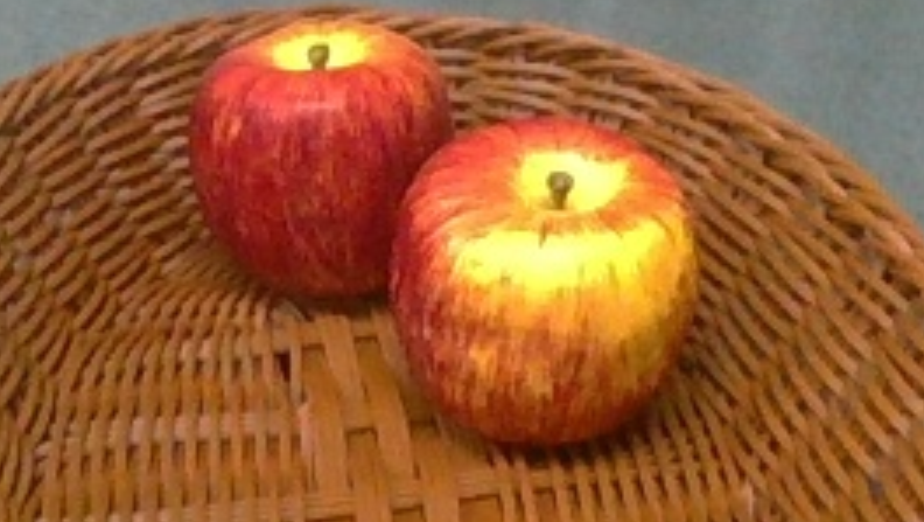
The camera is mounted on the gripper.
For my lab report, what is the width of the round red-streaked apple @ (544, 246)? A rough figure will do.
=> Approximately 7 cm.
